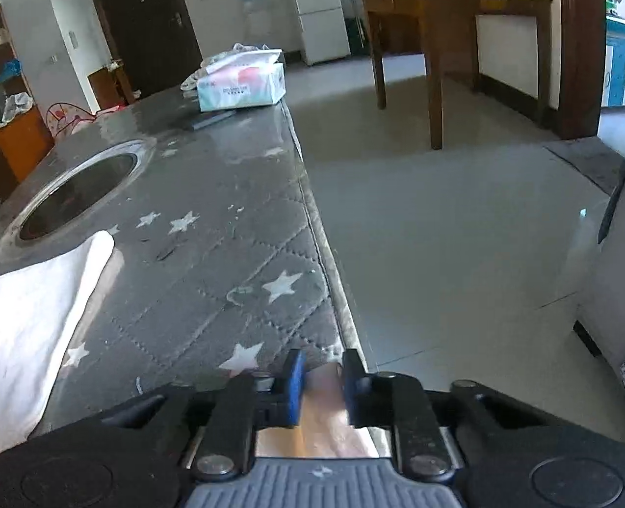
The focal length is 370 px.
Between the garment at <13, 318> and the tissue box at <244, 85>, what's closest to the camera?
Answer: The garment.
Determine whether the wooden side table at <459, 29> is positioned farther from the camera than the surface at <292, 249>. (yes/no)
Answer: Yes.
Which lies at a shorter distance from the camera: the surface at <325, 136> or the surface at <507, 371>?
Answer: The surface at <507, 371>.
Is it the case that the surface at <96, 394> lies farther from the camera than the surface at <553, 258>? (yes/no)
Answer: No.
